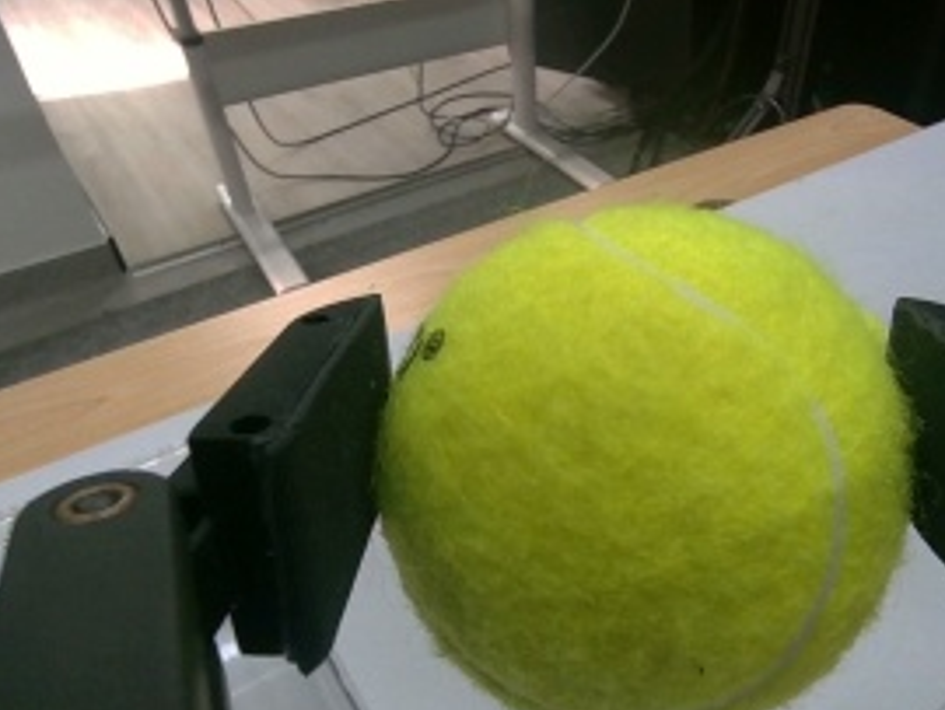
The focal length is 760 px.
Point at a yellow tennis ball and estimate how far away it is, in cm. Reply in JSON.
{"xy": [642, 463], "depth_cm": 8.2}
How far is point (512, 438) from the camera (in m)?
0.086
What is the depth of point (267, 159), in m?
2.013
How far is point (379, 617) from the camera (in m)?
0.282
